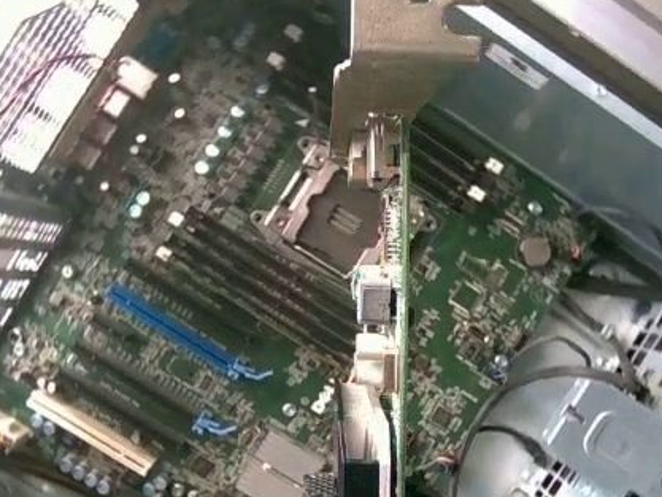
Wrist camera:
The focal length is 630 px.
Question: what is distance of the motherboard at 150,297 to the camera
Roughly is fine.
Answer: approximately 40 centimeters

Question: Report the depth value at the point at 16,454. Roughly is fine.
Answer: approximately 37 centimeters

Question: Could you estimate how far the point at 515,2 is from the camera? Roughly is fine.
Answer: approximately 26 centimeters

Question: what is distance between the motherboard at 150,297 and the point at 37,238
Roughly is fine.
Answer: approximately 7 centimeters

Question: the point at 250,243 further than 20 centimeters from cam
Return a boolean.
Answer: true

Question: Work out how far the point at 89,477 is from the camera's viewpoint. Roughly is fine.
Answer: approximately 38 centimeters

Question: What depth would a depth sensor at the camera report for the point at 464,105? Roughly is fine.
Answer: approximately 38 centimeters

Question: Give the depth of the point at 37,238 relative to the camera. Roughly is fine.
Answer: approximately 36 centimeters

